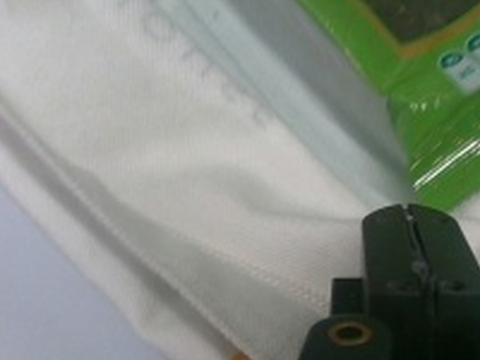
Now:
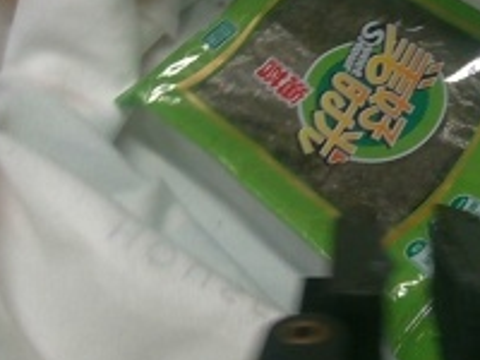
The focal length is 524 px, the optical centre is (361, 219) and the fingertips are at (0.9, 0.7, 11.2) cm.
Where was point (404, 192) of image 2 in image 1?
out of view
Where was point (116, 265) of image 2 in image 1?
[104, 23]
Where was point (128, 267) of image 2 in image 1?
[117, 30]
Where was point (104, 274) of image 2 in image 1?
[87, 31]
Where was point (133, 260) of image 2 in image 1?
[124, 24]
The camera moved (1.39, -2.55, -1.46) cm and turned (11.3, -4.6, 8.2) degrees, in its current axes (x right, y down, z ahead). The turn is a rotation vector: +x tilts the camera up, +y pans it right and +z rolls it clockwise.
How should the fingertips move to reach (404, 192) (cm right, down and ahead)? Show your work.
Same point in image 1: out of view, so can't triangulate
Depth ≈ 16.0 cm
Right of the camera = (x - centre x) × depth / focal length = (404 - 361) × 16.0 / 524 = 1.3 cm
Down from the camera = (y - centre y) × depth / focal length = (192 - 219) × 16.0 / 524 = -0.8 cm
Offset = (right, down, depth) - fingertips = (1.3, -0.8, 16.0) - (0.9, 0.7, 11.2) = (0.4, -1.5, 4.8) cm
If I closed now, would that point be between the fingertips? no
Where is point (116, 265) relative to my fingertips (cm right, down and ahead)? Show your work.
Same point in image 1: (104, 23)
Lens distortion: small
Corrected for the turn = (104, 23) rotated by (-11.3, 4.6, -8.2) degrees = (148, 171)
Shift in y = 171 - 265 = -94 px
Pixels from centre = 171 - 219 = -48 px
Depth = (focal length × move down - pixels from centre × move ahead) / shift = (524 × (-2.55) - (-48) × (-1.46)) / (-94) = (-1336.2 - 70.08) / (-94) = -1406.28 / (-94) = 15.0 cm
Right of the camera = (x - centre x) × depth / focal length = (116 - 361) × 15.0 / 524 = -7.0 cm
Down from the camera = (y - centre y) × depth / focal length = (265 - 219) × 15.0 / 524 = 1.3 cm
Offset = (right, down, depth) - fingertips = (-7.0, 1.3, 15.0) - (0.9, 0.7, 11.2) = (-7.9, 0.6, 3.8) cm
If I closed now, would that point be between the fingertips? no
